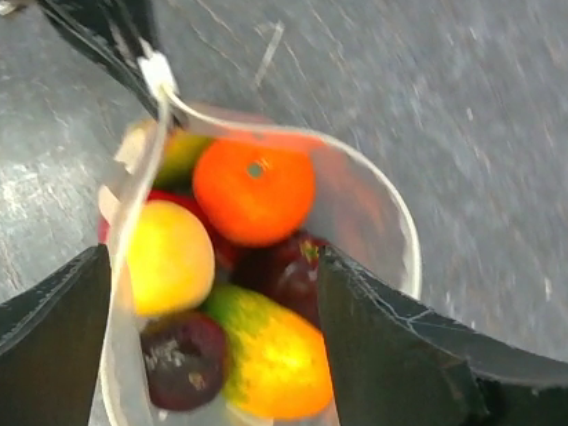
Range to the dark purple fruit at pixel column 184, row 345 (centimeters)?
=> 26.8
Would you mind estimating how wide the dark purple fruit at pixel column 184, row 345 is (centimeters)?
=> 4.1
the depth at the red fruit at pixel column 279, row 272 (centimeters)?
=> 36.4
